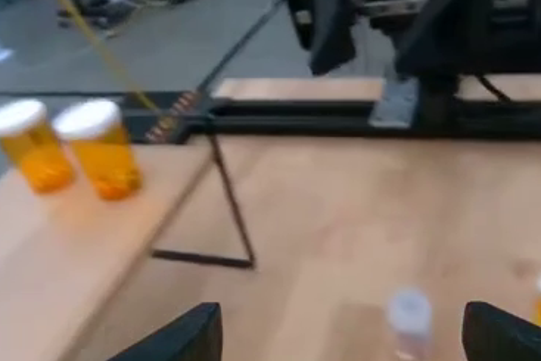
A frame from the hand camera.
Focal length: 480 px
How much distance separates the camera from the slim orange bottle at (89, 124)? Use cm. Its depth is about 33.5 cm.
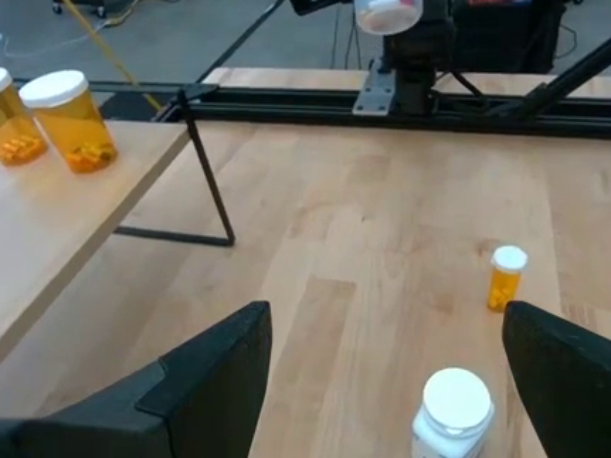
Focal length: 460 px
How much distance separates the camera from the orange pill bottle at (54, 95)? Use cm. Its depth is about 31.6 cm.
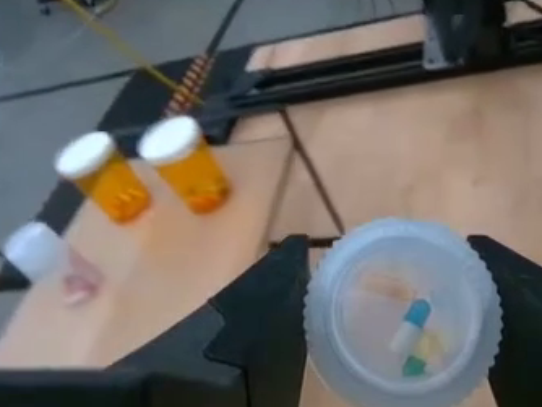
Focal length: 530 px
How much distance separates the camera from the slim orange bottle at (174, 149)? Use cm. Its depth is about 36.7 cm.
